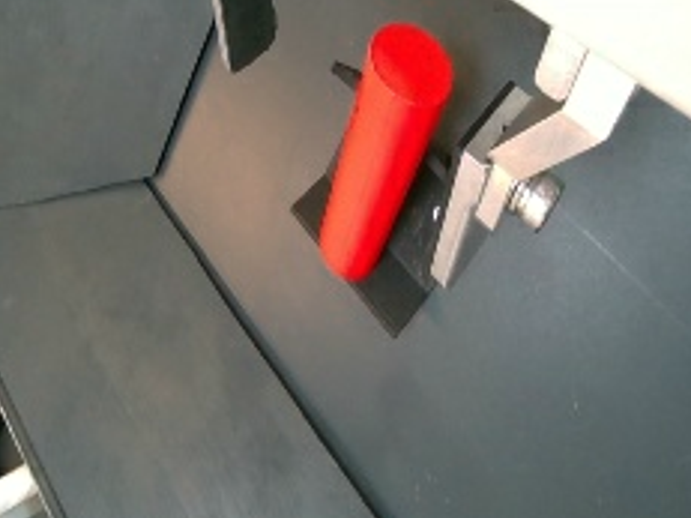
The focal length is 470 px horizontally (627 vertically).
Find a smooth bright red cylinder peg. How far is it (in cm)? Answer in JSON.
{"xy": [408, 82], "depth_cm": 25.5}
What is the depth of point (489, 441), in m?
0.37
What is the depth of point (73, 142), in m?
0.50
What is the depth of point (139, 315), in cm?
47.4
